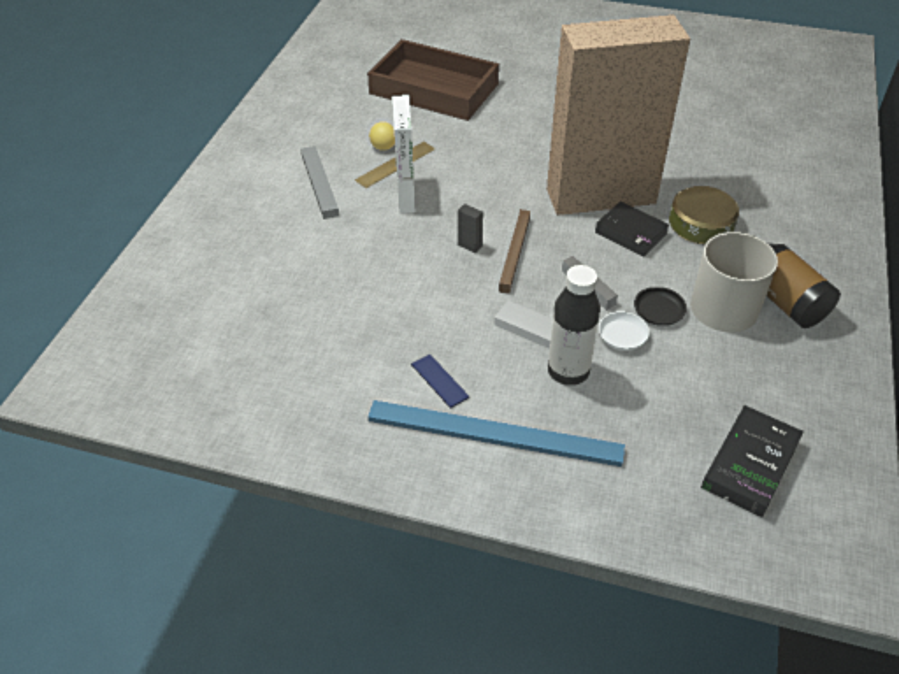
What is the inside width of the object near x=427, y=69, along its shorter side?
approximately 0.10 m
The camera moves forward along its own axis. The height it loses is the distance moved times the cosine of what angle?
approximately 43°
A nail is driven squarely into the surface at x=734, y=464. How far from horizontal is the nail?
approximately 90°
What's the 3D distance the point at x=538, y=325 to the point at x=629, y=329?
approximately 0.11 m
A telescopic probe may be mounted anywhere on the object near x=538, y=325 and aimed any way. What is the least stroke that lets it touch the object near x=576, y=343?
approximately 0.01 m
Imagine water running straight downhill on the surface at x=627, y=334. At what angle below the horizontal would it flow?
approximately 0°
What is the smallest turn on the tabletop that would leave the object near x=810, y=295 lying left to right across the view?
approximately 62°
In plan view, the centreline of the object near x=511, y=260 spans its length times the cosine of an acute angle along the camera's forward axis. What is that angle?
approximately 13°
